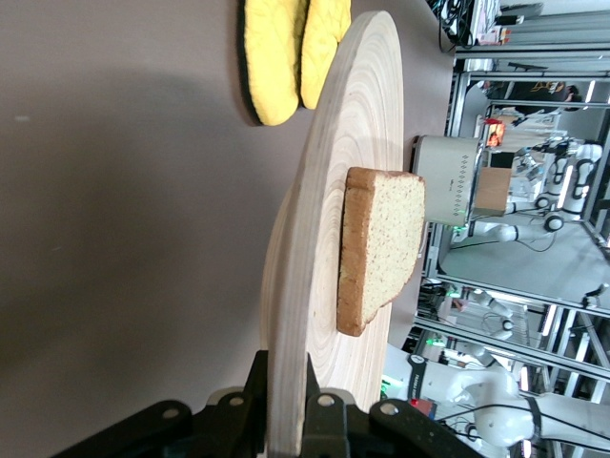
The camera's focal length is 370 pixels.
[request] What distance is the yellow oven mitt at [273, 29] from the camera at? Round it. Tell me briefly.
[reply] Maybe 34 cm.
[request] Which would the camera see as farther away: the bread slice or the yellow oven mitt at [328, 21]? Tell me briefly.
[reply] The yellow oven mitt.
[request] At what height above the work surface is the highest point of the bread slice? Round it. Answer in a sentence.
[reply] It reaches 18 cm.
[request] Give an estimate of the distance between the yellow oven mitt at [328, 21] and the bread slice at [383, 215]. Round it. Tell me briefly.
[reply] 26 cm
